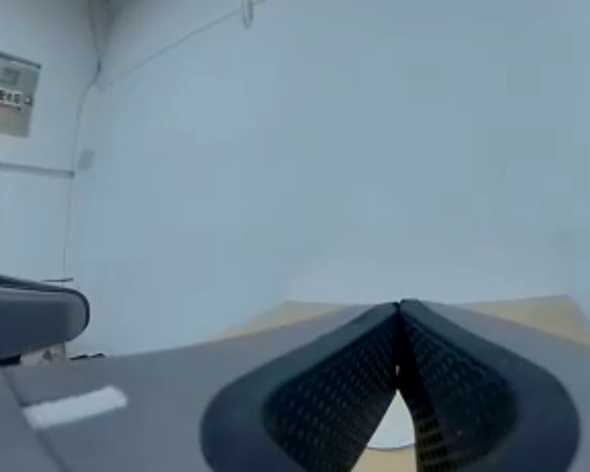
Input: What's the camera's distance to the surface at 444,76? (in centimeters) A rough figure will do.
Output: 85 cm
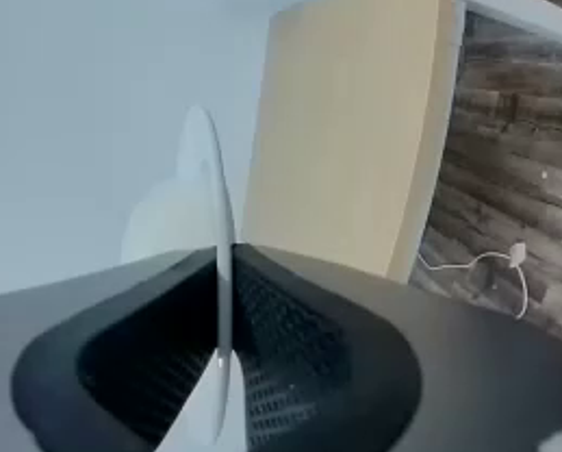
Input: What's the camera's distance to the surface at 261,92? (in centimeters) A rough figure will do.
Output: 129 cm
